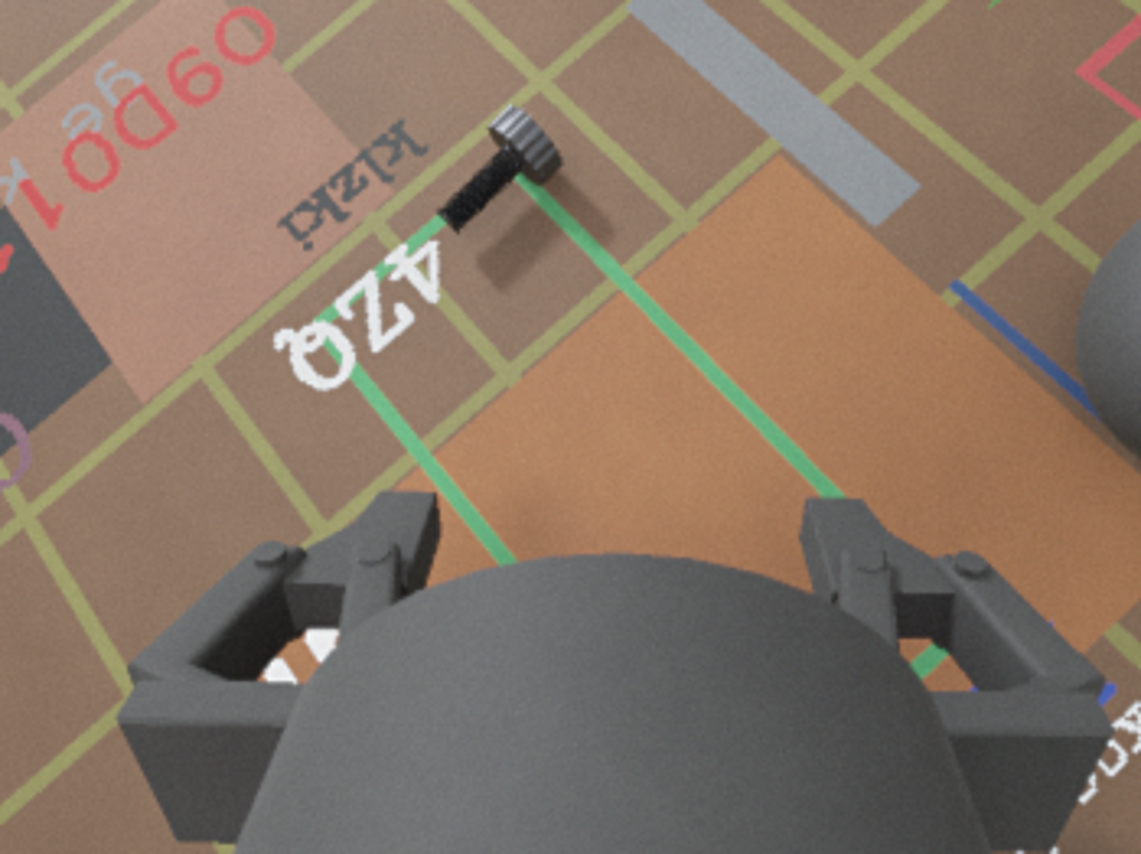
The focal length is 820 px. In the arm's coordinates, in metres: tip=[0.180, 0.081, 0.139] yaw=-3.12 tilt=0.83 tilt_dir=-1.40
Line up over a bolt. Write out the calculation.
Bolt: pixel (503, 167)
Where the gripper would land if it went straight down: (654, 546)
Error right in the picture ≈ -0.036 m
Error up in the picture ≈ 0.092 m
Picture right, in the arm's axes = (cos(yaw), sin(yaw)) = (cos(-3.12), sin(-3.12)) = (-1.000, -0.022)
Picture up, in the arm's axes = (-sin(yaw), cos(yaw)) = (0.022, -1.000)
Move = error right × picture right + error up × picture up = -0.036 × (-1.000, -0.022) + 0.092 × (0.022, -1.000) = (0.038, -0.091) m
Goal = tip + move = (0.180, 0.081) + (0.038, -0.091) = (0.218, -0.010) m
Distance to move = √(0.038² + (-0.091)²) = 0.099 m
Lined up to begin with (within 0.02 m)? 0.099 ≥ 0.02, so no
